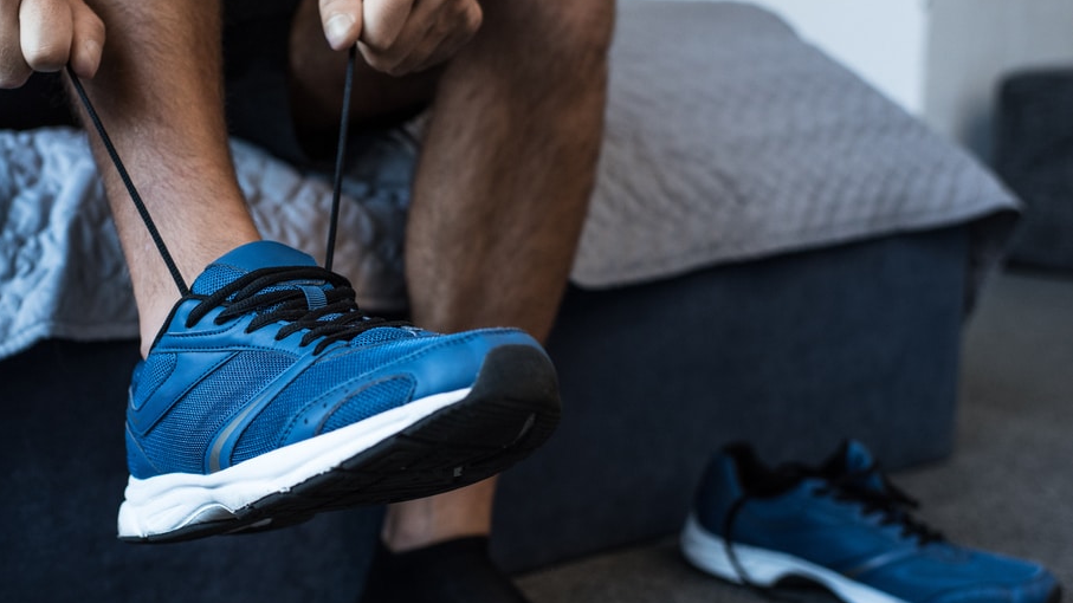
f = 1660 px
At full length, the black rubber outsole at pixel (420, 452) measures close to 23.8 centimeters.
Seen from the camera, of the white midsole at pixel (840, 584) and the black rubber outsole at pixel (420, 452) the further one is the white midsole.
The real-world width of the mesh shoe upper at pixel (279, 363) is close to 11.3 centimeters.
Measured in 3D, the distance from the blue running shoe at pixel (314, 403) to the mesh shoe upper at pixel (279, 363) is 4.3 centimeters.
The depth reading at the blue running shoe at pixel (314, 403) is 89.6 centimeters.
